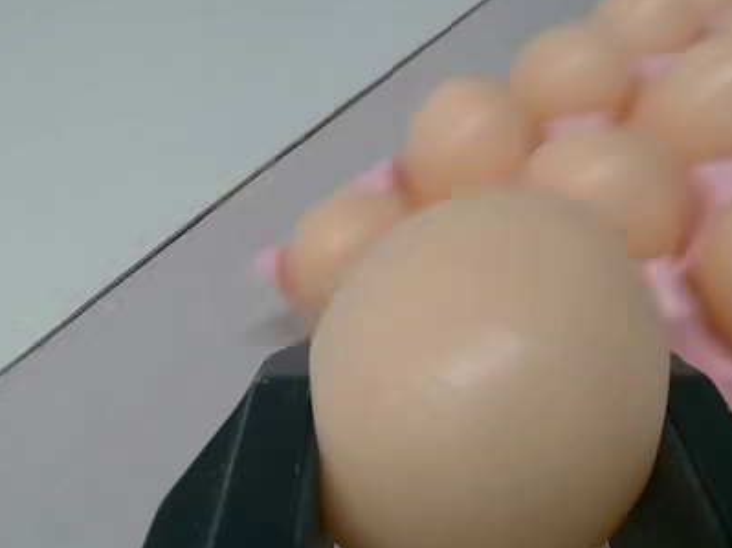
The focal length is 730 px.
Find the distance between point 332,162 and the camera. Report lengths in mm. 276
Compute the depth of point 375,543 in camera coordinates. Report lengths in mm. 68
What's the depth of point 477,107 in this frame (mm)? 199
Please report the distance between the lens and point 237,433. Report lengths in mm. 71
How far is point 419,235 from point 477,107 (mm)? 132
